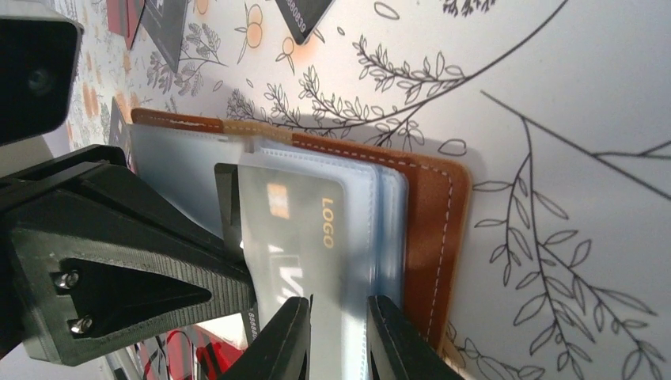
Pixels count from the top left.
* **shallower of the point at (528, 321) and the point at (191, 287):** the point at (528, 321)
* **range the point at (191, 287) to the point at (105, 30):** 0.260m
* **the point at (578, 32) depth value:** 0.059m
